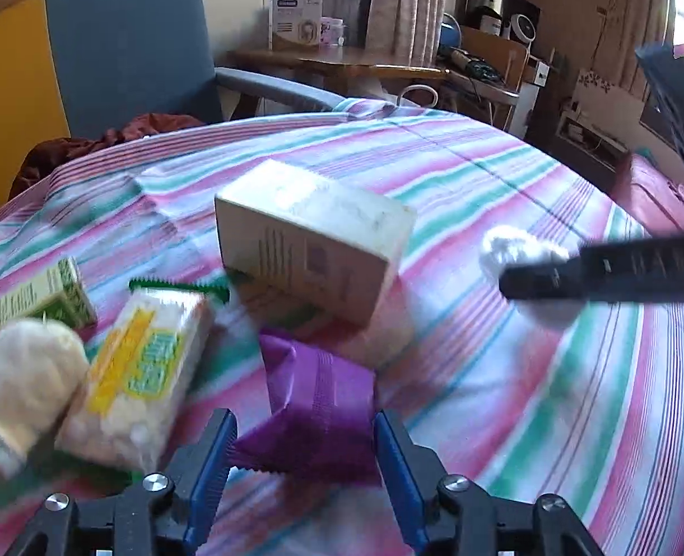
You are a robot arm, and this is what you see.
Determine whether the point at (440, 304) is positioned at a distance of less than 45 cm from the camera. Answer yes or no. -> Yes.
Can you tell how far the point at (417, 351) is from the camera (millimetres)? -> Looks like 171 mm.
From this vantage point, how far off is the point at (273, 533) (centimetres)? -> I'd say 9.9 cm.
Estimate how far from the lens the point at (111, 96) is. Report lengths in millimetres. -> Around 549 mm.
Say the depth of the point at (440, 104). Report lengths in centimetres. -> It's about 148.5 cm away.
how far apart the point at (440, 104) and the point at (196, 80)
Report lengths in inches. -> They're about 47.6 in apart.
